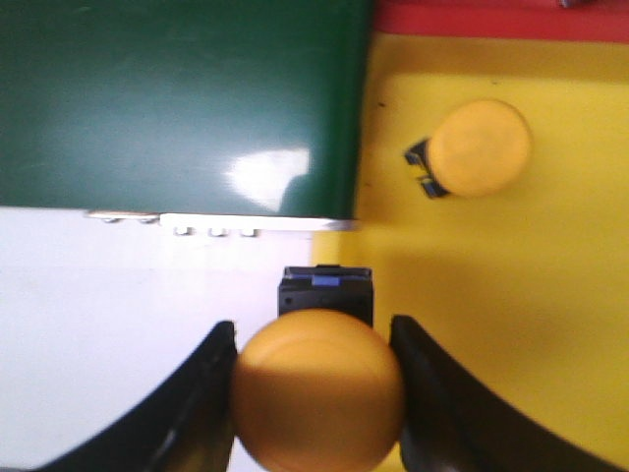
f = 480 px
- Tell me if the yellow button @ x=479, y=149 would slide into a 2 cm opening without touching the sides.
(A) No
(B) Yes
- A
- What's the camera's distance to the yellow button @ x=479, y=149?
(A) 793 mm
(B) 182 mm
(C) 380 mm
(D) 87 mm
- B
